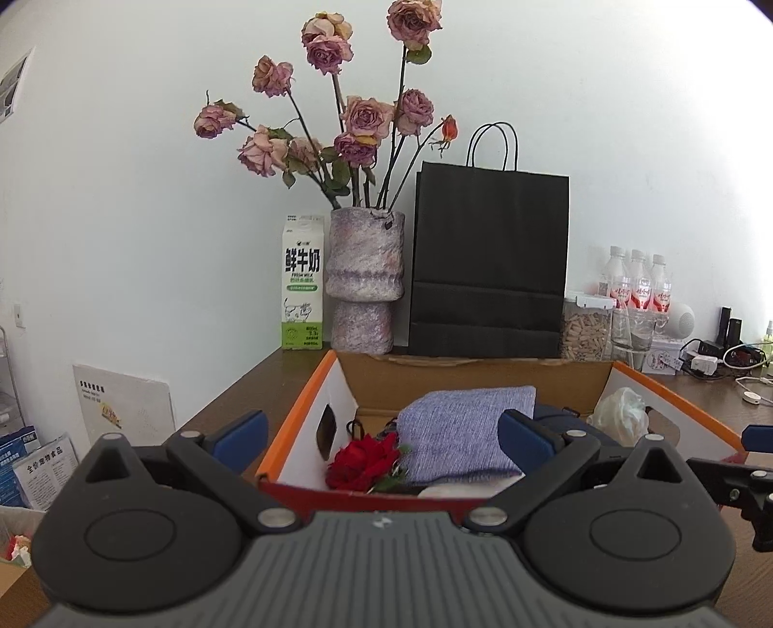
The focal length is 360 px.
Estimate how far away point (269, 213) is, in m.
0.67
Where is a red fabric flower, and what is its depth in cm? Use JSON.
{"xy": [358, 465], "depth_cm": 21.1}
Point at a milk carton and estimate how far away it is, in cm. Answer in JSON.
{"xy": [304, 232], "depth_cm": 58.5}
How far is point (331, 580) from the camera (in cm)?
4.3
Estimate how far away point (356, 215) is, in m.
0.54
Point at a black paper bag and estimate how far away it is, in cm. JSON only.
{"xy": [492, 232], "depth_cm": 54.6}
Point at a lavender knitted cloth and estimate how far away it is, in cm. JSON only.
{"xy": [449, 428], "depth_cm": 22.9}
